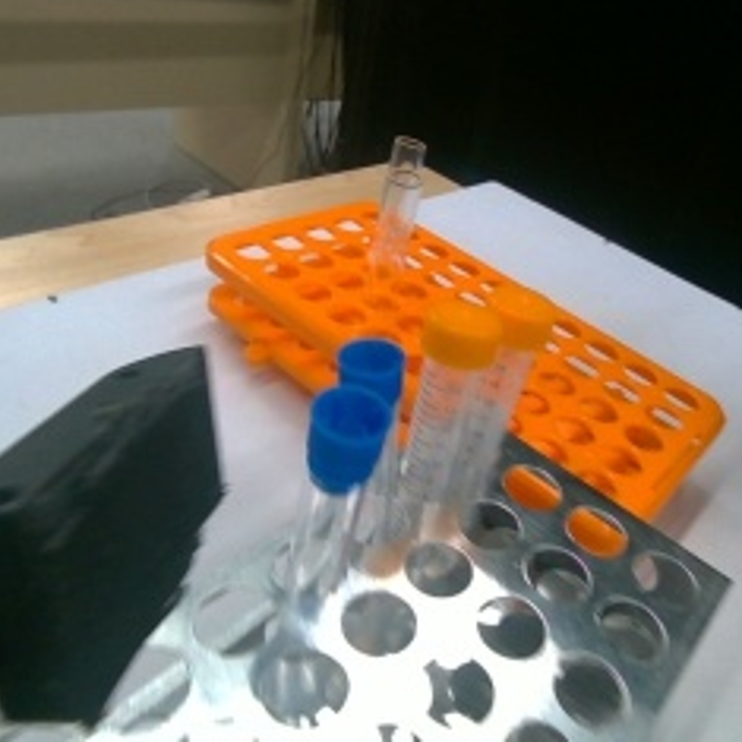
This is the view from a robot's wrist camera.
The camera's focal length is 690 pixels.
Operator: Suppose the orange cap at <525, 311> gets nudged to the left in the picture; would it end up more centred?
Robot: yes
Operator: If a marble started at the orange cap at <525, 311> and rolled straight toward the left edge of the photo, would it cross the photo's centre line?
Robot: yes
